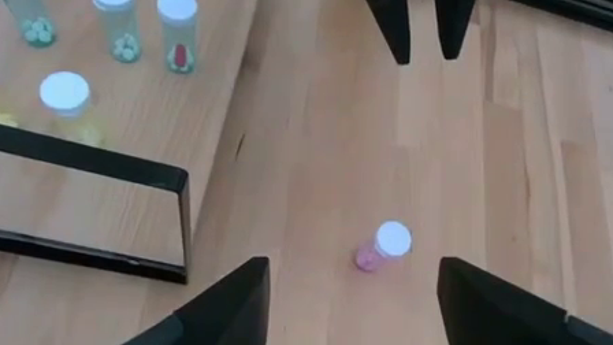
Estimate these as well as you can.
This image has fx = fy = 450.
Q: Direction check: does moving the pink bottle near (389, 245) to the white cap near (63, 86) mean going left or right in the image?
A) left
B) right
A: A
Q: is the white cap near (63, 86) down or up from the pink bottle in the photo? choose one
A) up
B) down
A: A
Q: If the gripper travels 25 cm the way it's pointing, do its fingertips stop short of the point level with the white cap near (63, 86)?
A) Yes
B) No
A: B
